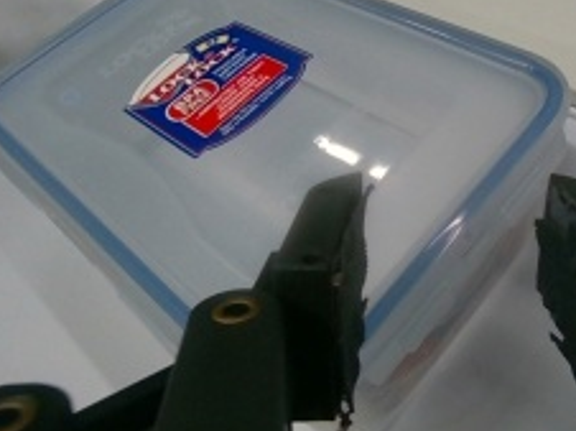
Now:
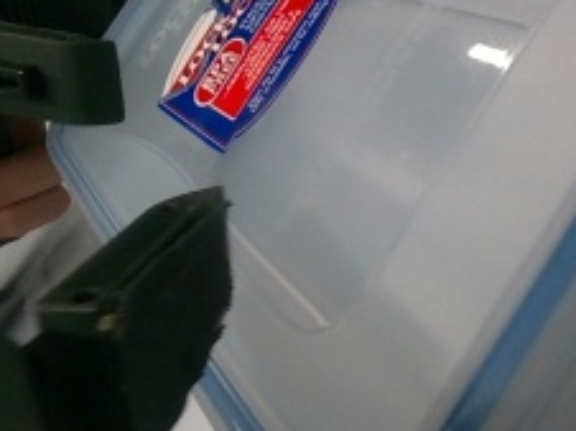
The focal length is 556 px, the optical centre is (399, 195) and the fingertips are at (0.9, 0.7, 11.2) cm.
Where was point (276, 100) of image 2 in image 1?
[245, 132]
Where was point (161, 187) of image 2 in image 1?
[126, 173]
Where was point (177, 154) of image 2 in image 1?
[144, 150]
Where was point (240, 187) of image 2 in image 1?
[210, 185]
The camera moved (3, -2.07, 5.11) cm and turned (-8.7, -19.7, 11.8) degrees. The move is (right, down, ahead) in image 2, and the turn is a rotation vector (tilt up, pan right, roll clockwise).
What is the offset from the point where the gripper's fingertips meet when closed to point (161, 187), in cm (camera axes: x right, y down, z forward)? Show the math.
In image 1: (126, 173)
Lens distortion: small
Without the rotation = (126, 173) rotated by (8.7, 19.7, -11.8) degrees = (326, 127)
Shift in x = 326 − 161 = 165 px
Pixels from centre = 326 − 399 = -73 px
Depth = (focal length × move right − pixels from centre × move ahead) / shift = (556 × 3 − (-73) × 5.11) / 165 = (1668 − (-373.03)) / 165 = 2041.03 / 165 = 12.4 cm
Right of the camera = (x − centre x) × depth / focal length = (161 − 399) × 12.4 / 556 = -5.3 cm
Down from the camera = (y − centre y) × depth / focal length = (187 − 195) × 12.4 / 556 = -0.2 cm
Offset = (right, down, depth) − fingertips = (-5.3, -0.2, 12.4) − (0.9, 0.7, 11.2) = (-6.2, -0.9, 1.2) cm
If I closed now, would that point be between the fingertips? no
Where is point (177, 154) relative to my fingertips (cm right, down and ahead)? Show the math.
In image 1: (144, 150)
Lens distortion: small
Without the rotation = (144, 150) rotated by (8.7, 19.7, -11.8) degrees = (336, 102)
Shift in x = 336 − 177 = 159 px
Pixels from centre = 336 − 399 = -63 px
Depth = (focal length × move right − pixels from centre × move ahead) / shift = (556 × 3 − (-63) × 5.11) / 159 = (1668 − (-321.93)) / 159 = 1989.93 / 159 = 12.5 cm
Right of the camera = (x − centre x) × depth / focal length = (177 − 399) × 12.5 / 556 = -5.0 cm
Down from the camera = (y − centre y) × depth / focal length = (154 − 195) × 12.5 / 556 = -0.9 cm
Offset = (right, down, depth) − fingertips = (-5.0, -0.9, 12.5) − (0.9, 0.7, 11.2) = (-5.9, -1.6, 1.3) cm
If I closed now, would that point be between the fingertips? no
